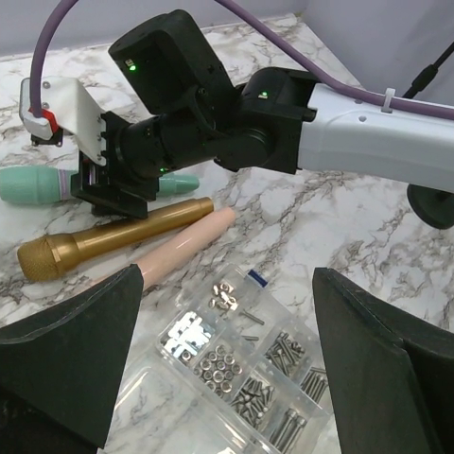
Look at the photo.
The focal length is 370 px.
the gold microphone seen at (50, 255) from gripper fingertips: 0.299 m
